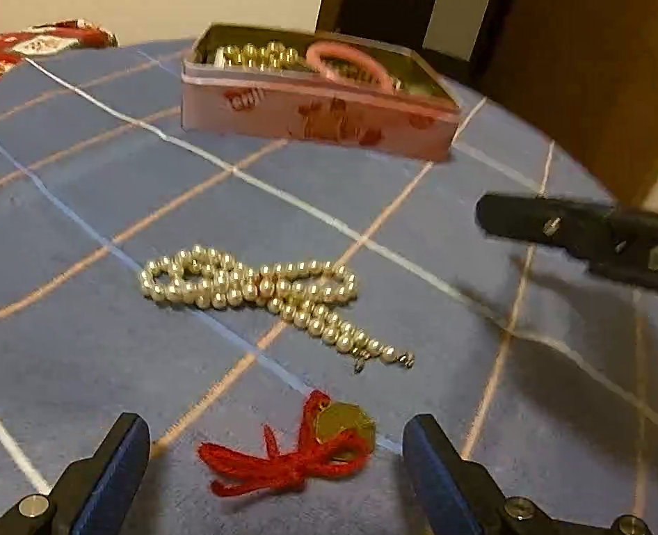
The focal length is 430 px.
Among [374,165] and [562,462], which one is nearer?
[562,462]

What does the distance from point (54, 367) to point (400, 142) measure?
10.07 inches

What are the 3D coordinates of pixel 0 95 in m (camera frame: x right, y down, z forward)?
(-0.260, -0.151, 0.253)

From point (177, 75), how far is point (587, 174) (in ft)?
1.316

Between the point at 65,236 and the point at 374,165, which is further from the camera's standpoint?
the point at 374,165

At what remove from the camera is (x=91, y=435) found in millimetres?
111

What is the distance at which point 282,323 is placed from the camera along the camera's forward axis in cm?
17.0

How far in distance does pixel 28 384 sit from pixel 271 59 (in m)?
0.280

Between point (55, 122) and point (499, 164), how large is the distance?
1.133 feet

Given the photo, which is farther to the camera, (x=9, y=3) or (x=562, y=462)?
(x=9, y=3)

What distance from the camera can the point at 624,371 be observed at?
0.189 m

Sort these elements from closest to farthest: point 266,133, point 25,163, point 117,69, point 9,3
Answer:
point 25,163 → point 266,133 → point 117,69 → point 9,3

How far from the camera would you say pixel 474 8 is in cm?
269.4

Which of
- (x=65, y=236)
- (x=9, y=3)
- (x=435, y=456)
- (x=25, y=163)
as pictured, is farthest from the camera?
(x=9, y=3)

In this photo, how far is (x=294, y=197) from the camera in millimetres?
235

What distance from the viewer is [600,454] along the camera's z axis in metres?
0.149

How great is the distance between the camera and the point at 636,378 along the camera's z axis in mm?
187

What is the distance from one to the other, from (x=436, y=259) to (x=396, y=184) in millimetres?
69

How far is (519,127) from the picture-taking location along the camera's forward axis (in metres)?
0.409

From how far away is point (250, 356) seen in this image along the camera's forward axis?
155mm

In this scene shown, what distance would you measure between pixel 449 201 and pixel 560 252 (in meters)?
0.084

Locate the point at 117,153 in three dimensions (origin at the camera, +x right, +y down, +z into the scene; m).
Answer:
(-0.126, -0.072, 0.232)

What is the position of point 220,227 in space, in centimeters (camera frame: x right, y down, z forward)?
(-5.3, -2.0, 20.4)
